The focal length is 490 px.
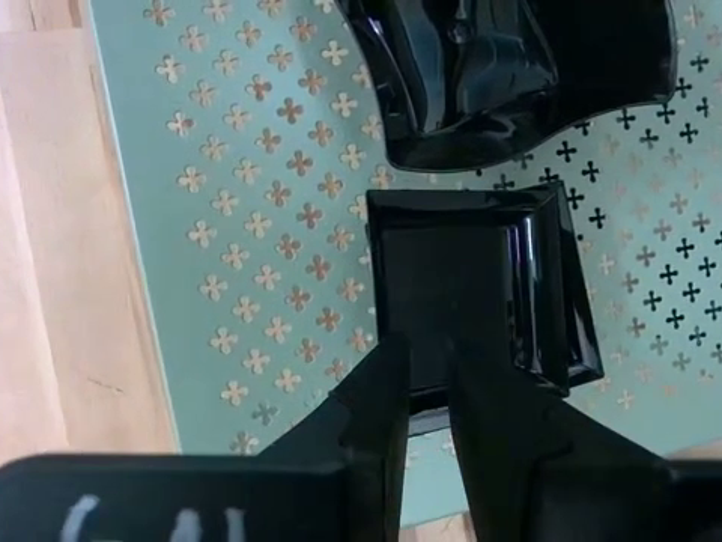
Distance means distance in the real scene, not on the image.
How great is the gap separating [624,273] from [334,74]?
121 millimetres

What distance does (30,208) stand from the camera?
28.2cm

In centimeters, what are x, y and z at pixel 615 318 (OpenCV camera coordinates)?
(9.2, 1.7, 16.9)

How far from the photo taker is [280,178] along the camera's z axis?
0.485ft

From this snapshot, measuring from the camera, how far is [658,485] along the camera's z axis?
37mm

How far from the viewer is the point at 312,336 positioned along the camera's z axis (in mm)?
150

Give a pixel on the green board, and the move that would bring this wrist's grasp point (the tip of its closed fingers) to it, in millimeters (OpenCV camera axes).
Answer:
(209,226), offset (-61, -33, 37)

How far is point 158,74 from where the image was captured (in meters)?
0.143

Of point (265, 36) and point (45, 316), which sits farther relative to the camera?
point (45, 316)

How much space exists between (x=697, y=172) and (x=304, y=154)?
145 millimetres

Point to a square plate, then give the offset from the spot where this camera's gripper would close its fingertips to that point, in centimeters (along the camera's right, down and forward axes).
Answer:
(479, 303), offset (1.6, -1.1, 2.6)

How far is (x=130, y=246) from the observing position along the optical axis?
289 millimetres

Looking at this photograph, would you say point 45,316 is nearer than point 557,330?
No

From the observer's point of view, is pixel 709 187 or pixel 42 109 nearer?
pixel 709 187

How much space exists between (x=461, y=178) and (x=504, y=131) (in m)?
0.024

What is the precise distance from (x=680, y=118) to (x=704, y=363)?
0.303ft

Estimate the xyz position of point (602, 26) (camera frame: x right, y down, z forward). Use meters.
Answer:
(0.071, -0.072, 0.139)

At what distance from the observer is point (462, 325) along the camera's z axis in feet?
0.437

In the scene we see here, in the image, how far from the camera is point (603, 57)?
0.454ft
